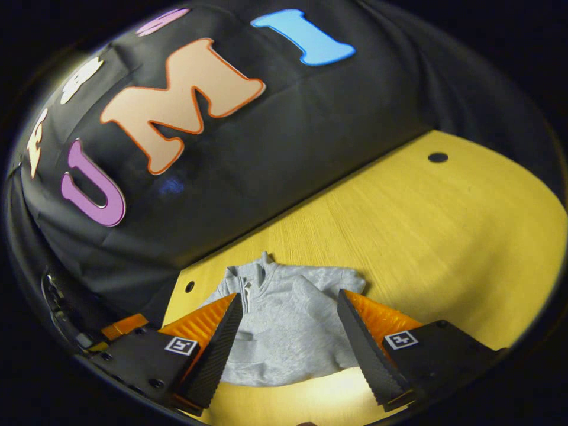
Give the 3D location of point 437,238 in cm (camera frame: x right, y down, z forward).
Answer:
(25.2, 4.6, 23.5)

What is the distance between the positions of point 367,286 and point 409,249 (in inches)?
3.84

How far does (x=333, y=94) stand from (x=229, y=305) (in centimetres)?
43.8

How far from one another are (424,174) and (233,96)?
47.4 cm

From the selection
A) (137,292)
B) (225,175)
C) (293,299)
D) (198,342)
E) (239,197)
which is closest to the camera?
(198,342)

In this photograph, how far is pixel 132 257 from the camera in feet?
1.591

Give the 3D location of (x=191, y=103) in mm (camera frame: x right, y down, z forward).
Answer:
(-194, -261, 302)

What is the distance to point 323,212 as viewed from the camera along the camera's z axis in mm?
479

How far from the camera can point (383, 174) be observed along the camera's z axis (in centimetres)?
46.1

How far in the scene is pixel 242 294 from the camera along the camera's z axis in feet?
1.226

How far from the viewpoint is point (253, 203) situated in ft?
1.609

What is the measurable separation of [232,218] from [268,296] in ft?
0.873

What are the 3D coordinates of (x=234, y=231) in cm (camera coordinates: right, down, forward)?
(-14.5, 6.0, 54.3)

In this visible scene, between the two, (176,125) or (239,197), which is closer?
(176,125)

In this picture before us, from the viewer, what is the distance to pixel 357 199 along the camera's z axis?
44.7cm

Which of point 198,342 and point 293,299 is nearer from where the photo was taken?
point 198,342

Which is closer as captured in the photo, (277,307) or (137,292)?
(277,307)

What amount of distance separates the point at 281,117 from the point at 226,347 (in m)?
0.412

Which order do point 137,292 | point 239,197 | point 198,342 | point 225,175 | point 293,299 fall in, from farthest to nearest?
point 137,292
point 239,197
point 225,175
point 293,299
point 198,342

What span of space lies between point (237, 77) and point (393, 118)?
402mm

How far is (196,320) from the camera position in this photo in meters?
0.091

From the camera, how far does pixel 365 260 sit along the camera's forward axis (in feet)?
0.976

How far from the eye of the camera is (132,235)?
0.457 meters
